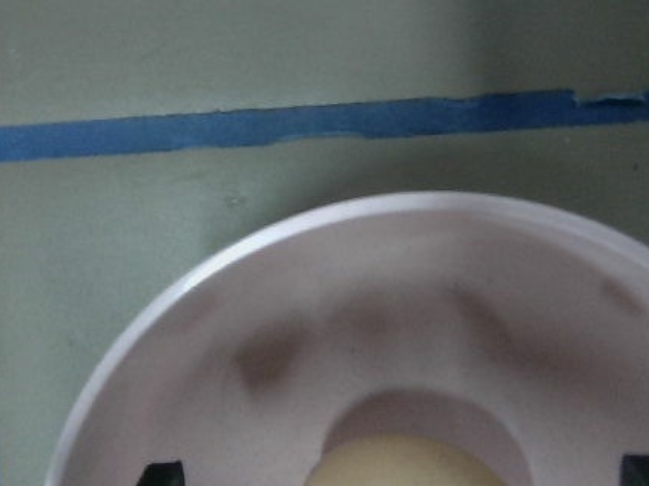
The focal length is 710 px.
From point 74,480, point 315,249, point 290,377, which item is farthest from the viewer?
point 290,377

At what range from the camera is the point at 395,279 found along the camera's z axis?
18.4cm

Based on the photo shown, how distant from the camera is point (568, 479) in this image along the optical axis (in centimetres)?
19.1

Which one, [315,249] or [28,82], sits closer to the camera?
[315,249]

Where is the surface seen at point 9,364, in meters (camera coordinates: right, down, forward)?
(-0.090, 0.035, 0.207)

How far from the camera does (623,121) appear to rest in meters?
0.187

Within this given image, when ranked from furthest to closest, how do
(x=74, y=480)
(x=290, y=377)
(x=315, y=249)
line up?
(x=290, y=377) → (x=315, y=249) → (x=74, y=480)

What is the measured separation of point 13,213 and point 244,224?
0.065 m

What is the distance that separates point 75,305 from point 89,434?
6.5cm

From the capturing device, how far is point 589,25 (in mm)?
184

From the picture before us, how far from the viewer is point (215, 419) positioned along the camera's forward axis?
0.187m

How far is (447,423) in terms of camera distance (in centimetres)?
19.6

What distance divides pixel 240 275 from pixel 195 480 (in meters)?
0.060

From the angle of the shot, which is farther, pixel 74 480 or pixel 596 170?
pixel 596 170

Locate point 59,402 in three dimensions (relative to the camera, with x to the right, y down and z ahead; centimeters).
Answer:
(-7.6, 4.6, 20.8)

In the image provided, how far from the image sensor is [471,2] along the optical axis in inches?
7.29

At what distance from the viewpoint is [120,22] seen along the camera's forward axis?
0.631ft

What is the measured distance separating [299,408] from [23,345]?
0.081 meters

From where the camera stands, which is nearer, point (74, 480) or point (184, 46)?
point (74, 480)

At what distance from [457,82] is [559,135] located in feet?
0.101

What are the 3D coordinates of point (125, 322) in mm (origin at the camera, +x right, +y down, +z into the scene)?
(-56, 23, 203)

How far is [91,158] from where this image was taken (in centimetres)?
19.8

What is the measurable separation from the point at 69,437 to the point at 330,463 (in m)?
0.066
